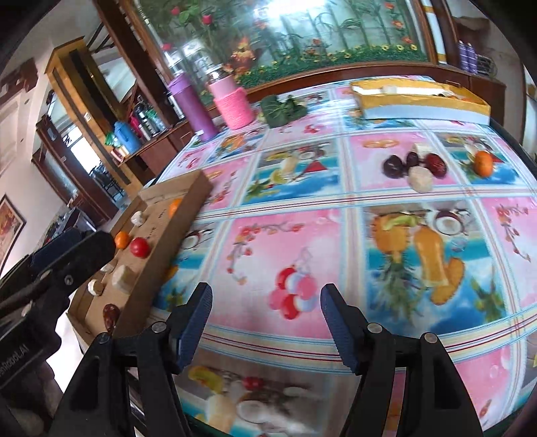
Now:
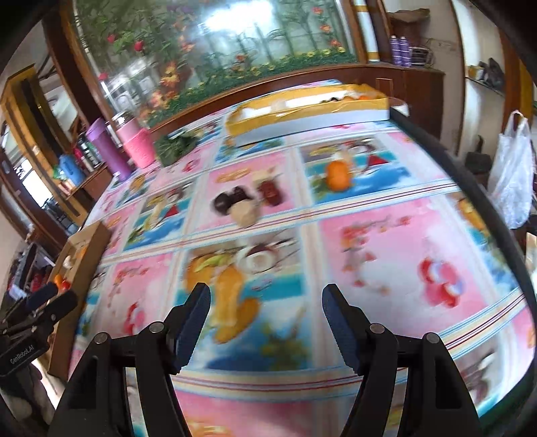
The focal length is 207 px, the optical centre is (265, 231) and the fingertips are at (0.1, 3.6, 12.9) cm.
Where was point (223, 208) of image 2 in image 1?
[395, 170]
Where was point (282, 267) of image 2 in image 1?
[467, 232]
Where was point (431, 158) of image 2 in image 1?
[527, 167]
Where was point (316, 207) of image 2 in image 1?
[473, 186]
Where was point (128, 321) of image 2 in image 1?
[281, 291]
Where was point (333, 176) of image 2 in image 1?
[483, 164]
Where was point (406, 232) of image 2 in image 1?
[528, 219]
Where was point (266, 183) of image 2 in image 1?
[433, 155]
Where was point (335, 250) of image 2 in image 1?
[497, 223]
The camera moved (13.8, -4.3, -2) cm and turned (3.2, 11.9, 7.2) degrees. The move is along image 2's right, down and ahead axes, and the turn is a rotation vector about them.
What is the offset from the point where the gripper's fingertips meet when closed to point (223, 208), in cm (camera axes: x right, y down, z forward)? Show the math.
Match in image 1: (395, 170)
Lens distortion: too large to triangulate
Estimated depth: about 22.8 cm
Right of the camera: about -4.8 cm
Down from the camera: about -2.7 cm
From the fingertips = (right, down, depth) - fingertips = (-4.8, -2.7, 22.8) - (0.1, 3.6, 12.9) = (-4.9, -6.3, 9.9) cm
Between the fingers? no
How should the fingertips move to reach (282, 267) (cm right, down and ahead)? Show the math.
Match in image 1: (467, 232)
Lens distortion: too large to triangulate
Estimated depth: about 17.0 cm
Right of the camera = (x - centre x) * depth / focal length = (282 - 265) * 17.0 / 207 = 1.4 cm
Down from the camera = (y - centre y) * depth / focal length = (267 - 231) * 17.0 / 207 = 3.0 cm
From the fingertips = (right, down, depth) - fingertips = (1.4, 3.0, 17.0) - (0.1, 3.6, 12.9) = (1.3, -0.6, 4.1) cm
Between the fingers? no
